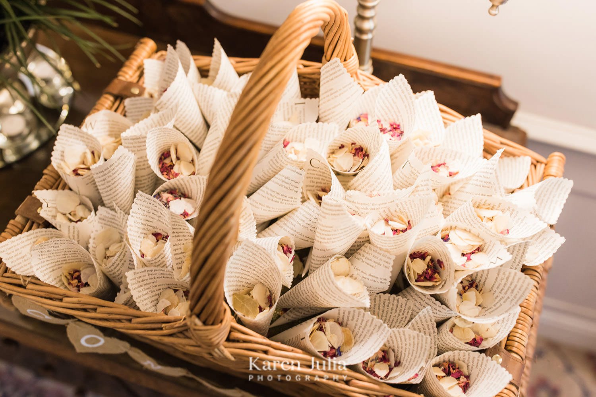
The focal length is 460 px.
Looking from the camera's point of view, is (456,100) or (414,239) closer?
(414,239)

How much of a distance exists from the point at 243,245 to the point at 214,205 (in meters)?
0.12

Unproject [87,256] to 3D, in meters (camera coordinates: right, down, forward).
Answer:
(-0.25, 0.07, 0.54)

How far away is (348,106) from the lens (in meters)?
0.62

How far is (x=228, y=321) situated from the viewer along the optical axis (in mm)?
415

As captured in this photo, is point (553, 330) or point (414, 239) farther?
point (553, 330)

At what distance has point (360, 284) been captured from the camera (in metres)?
0.49

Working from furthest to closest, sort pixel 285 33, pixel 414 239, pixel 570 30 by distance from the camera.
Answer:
pixel 570 30, pixel 414 239, pixel 285 33

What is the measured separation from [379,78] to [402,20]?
0.11 metres

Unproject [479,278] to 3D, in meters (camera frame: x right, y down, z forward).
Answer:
(0.21, 0.09, 0.52)

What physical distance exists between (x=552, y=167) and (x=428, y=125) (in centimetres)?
20

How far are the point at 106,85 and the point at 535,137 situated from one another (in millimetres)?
830

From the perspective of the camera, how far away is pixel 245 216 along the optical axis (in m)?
0.52

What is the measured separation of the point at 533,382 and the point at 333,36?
881 mm

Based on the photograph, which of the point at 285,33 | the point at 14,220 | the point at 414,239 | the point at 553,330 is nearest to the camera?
the point at 285,33

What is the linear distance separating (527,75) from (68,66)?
86 centimetres

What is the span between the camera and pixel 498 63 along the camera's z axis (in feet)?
2.72

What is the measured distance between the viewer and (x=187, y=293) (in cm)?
53

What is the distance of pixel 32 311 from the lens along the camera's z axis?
0.58m

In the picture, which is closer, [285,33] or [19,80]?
[285,33]

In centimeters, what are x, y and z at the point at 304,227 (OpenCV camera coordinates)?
(1, 3, 53)

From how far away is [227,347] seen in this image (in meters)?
0.45

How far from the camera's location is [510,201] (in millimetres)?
536
